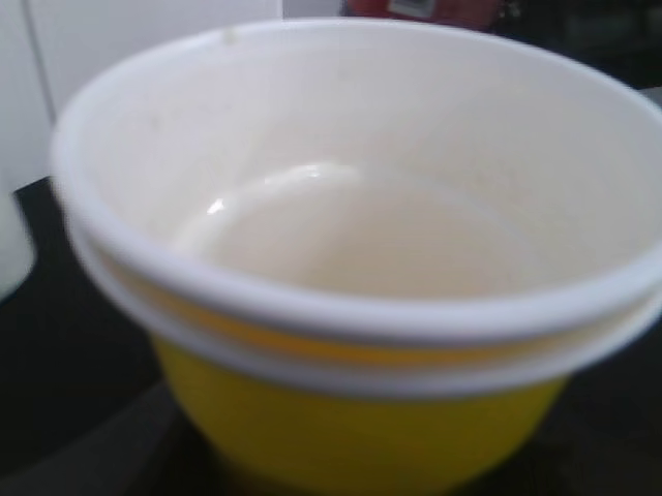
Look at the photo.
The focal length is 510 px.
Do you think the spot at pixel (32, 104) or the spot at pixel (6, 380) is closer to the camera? The spot at pixel (6, 380).
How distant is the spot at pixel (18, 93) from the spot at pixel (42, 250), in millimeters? About 197 millimetres.
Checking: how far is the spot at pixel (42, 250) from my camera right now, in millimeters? About 347 millimetres.
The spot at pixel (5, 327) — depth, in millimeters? About 294 millimetres.
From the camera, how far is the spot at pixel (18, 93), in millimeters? About 460 millimetres.
